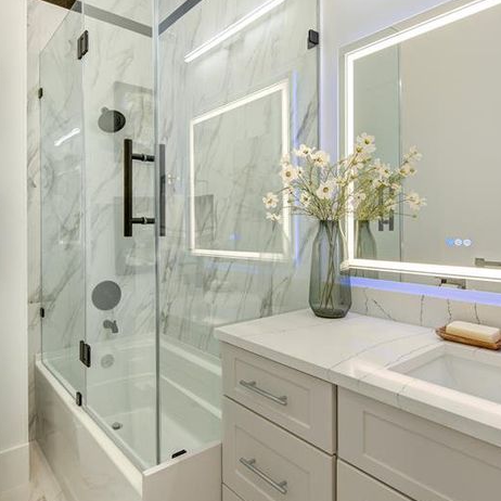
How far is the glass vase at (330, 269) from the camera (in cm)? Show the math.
Endpoints: (330, 220), (330, 318)
Real size: about 38.9 cm
Size in the image = 318 - 220 = 98 px
Focal length: about 400 px
Distance = focal length * real size / size in the image = 400 * 38.9 / 98 = 158.8 cm
